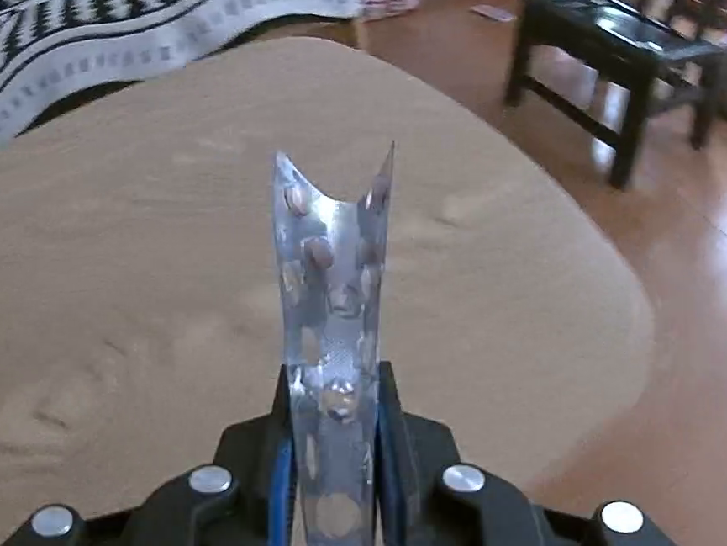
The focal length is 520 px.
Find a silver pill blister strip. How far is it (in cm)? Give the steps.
Location: (334, 294)
Edges: (282, 350), (379, 354)
Apparent size = √((379 - 282)² + (354 - 350)²) = 97 px
Actual size ≈ 2.0 cm
Distance = focal length × actual size / apparent size = 520 × 2.0 / 97 = 10.7 cm
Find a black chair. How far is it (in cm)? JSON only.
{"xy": [620, 40], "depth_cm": 85.7}
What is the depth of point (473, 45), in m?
1.521
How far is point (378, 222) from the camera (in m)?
0.123
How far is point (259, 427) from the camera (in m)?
0.096
